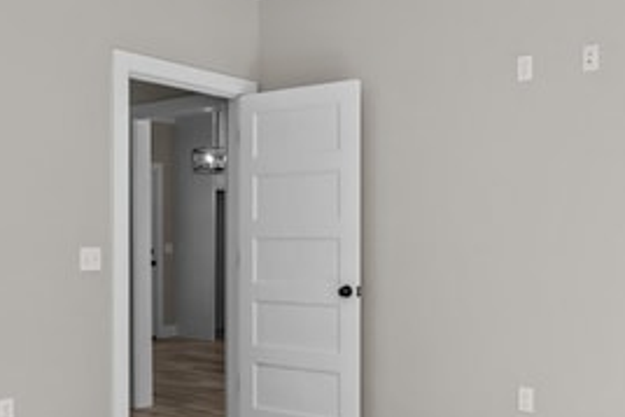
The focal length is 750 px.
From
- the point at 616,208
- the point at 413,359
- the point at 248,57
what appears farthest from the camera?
the point at 248,57

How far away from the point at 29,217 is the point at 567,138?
8.29 ft

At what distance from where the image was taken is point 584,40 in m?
3.45

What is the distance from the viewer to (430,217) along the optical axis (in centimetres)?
393

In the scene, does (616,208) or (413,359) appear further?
(413,359)

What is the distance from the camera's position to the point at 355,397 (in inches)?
158

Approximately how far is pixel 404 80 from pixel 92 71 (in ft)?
5.28

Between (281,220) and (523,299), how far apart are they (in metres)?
1.47

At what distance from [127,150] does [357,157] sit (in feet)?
3.98

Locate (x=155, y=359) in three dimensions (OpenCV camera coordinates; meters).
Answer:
(-1.59, 1.55, 7.60)

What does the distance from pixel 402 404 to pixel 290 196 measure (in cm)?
132

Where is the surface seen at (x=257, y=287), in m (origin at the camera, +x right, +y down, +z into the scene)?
(-0.32, 0.48, 4.42)

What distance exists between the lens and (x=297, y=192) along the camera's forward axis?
14.1 feet

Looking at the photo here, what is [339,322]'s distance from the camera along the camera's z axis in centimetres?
409

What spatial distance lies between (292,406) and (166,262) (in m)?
5.33

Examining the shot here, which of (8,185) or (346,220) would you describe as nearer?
(8,185)

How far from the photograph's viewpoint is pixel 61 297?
3.65 metres

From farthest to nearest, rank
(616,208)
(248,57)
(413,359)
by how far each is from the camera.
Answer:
1. (248,57)
2. (413,359)
3. (616,208)

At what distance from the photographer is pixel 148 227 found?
596 centimetres

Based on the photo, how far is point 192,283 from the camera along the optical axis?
9.13 metres

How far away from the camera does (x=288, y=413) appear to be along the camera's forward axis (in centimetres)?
426

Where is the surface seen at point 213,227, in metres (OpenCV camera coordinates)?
(-1.16, 0.24, 8.91)

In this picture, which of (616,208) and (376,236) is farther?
(376,236)
